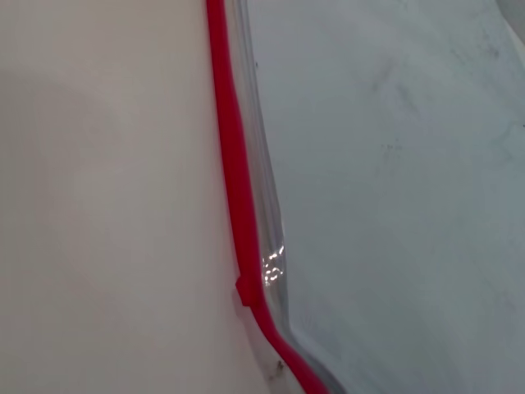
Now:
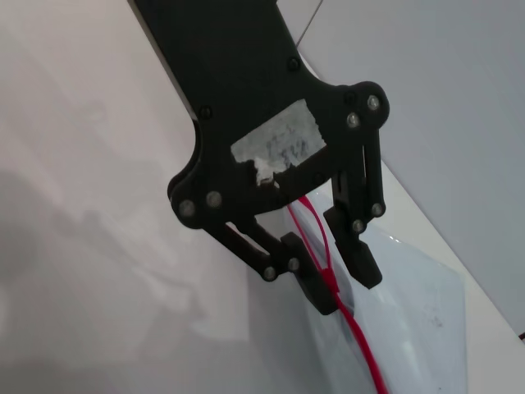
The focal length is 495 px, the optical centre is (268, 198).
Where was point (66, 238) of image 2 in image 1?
out of view
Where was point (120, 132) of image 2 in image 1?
out of view
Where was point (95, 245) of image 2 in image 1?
out of view
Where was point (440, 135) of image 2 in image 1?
out of view
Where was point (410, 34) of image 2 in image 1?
out of view
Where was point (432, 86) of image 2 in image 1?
out of view
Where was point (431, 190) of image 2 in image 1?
out of view
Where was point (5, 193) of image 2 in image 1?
out of view
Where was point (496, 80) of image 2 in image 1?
out of view
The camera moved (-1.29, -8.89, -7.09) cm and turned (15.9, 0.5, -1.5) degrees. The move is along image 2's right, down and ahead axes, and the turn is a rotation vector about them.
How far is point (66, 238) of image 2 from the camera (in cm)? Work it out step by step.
Same point in image 1: out of view, so can't triangulate
Depth ≈ 28.5 cm
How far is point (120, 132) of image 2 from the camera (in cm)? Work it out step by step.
Same point in image 1: out of view, so can't triangulate
Depth ≈ 35.2 cm
